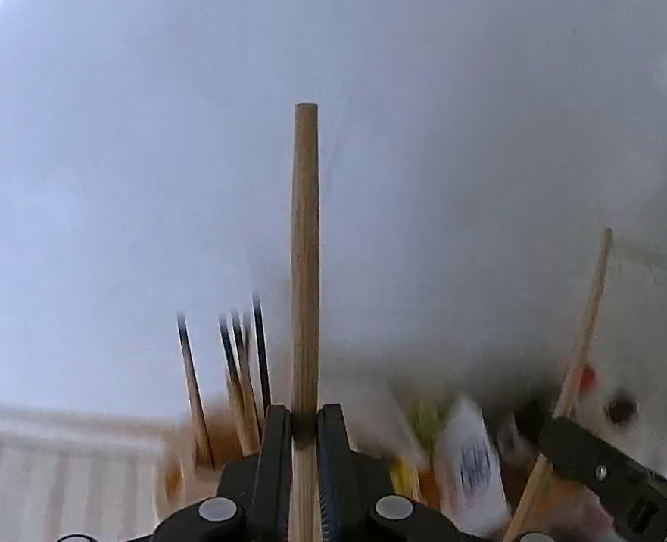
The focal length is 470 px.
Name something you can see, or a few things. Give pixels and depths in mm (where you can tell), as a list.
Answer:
- wooden chopstick [306, 267]
- striped mat [9, 509]: 346 mm
- white wall [297, 10]: 213 mm

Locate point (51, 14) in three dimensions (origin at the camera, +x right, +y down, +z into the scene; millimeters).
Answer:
(-145, -137, 184)

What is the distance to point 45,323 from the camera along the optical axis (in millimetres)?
322

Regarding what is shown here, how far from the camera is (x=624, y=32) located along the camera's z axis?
0.235m

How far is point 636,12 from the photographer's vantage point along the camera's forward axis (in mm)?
224

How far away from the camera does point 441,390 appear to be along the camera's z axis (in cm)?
45.2

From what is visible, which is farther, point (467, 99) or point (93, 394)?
point (93, 394)

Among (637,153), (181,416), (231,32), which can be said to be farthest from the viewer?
(181,416)

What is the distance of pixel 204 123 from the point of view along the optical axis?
24.9 centimetres

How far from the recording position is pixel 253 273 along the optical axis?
328 millimetres

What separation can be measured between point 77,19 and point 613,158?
14.54 inches

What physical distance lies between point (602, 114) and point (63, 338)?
451mm

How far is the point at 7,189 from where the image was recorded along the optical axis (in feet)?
0.802

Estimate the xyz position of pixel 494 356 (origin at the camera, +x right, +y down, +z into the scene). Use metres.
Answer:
(0.160, 0.084, 0.437)

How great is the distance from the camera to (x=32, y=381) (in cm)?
36.1

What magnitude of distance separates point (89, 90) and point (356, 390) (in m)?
0.325

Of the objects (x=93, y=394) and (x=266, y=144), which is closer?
(x=266, y=144)

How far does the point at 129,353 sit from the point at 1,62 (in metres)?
0.251
